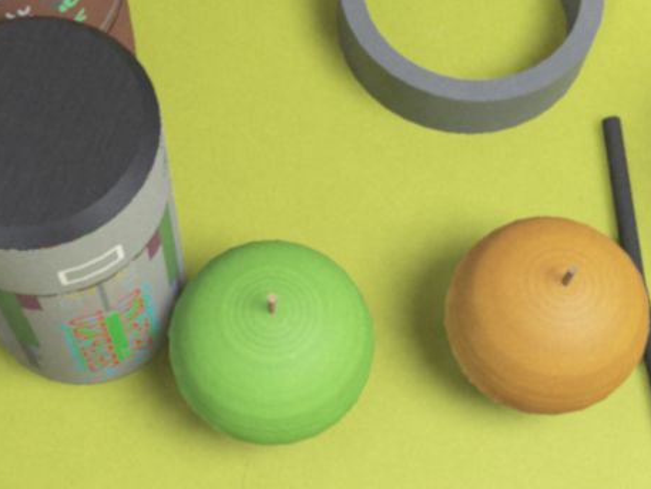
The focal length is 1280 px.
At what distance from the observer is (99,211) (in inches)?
12.01

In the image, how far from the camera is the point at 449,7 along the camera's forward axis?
0.47 metres

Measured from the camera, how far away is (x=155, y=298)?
375mm

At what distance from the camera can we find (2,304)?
0.34 m

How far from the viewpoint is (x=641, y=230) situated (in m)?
0.44

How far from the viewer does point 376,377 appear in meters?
0.42
